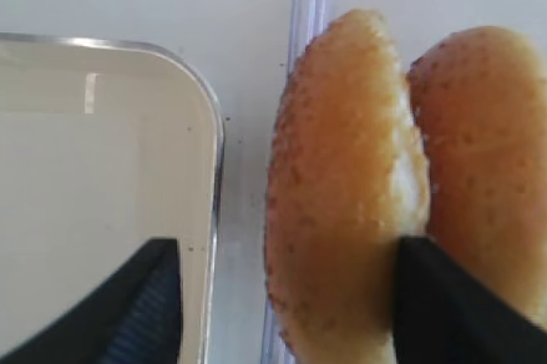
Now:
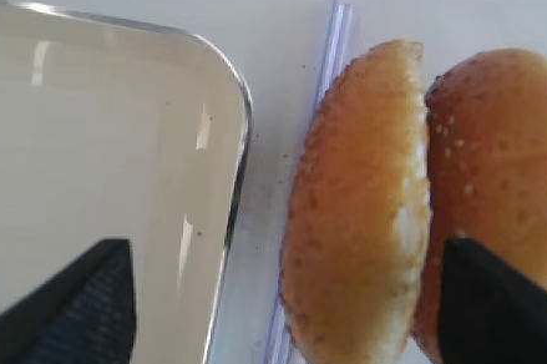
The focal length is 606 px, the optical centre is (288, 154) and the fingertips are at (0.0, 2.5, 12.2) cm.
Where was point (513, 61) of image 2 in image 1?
[482, 41]
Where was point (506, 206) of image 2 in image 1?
[473, 206]
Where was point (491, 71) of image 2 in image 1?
[458, 55]
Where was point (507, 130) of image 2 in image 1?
[473, 120]
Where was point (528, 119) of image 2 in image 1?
[495, 106]
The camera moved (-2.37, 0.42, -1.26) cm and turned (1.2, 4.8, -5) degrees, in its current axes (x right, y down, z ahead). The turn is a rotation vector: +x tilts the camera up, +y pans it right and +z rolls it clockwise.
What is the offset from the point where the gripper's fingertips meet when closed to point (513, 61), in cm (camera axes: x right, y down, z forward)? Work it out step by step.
Same point in image 1: (482, 41)
Lens distortion: small
Without the rotation = (482, 41) rotated by (-1.2, -4.8, 5) degrees = (435, 71)
Parallax in x = 435 − 513 = -78 px
Pixels from centre = 435 − 288 = 147 px
Depth = (focal length × move right − pixels from centre × move ahead) / parallax = (606 × (-2.37) − 147 × (-1.26)) / (-78) = (-1436.22 − (-185.22)) / (-78) = -1251 / (-78) = 16.0 cm
Right of the camera = (x − centre x) × depth / focal length = (513 − 288) × 16.0 / 606 = 5.9 cm
Down from the camera = (y − centre y) × depth / focal length = (61 − 154) × 16.0 / 606 = -2.5 cm
From the fingertips = (right, down, depth) − fingertips = (5.9, -2.5, 16.0) − (0.0, 2.5, 12.2) = (5.9, -5.0, 3.8) cm
Between the fingers? no
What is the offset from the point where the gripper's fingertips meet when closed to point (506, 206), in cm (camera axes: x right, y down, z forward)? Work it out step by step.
Same point in image 1: (473, 206)
Lens distortion: small
Without the rotation = (473, 206) rotated by (-1.2, -4.8, 5) degrees = (414, 231)
Parallax in x = 414 − 506 = -92 px
Pixels from centre = 414 − 288 = 126 px
Depth = (focal length × move right − pixels from centre × move ahead) / parallax = (606 × (-2.37) − 126 × (-1.26)) / (-92) = (-1436.22 − (-158.76)) / (-92) = -1277.46 / (-92) = 13.9 cm
Right of the camera = (x − centre x) × depth / focal length = (506 − 288) × 13.9 / 606 = 5.0 cm
Down from the camera = (y − centre y) × depth / focal length = (206 − 154) × 13.9 / 606 = 1.2 cm
From the fingertips = (right, down, depth) − fingertips = (5.0, 1.2, 13.9) − (0.0, 2.5, 12.2) = (5.0, -1.3, 1.7) cm
Between the fingers? no
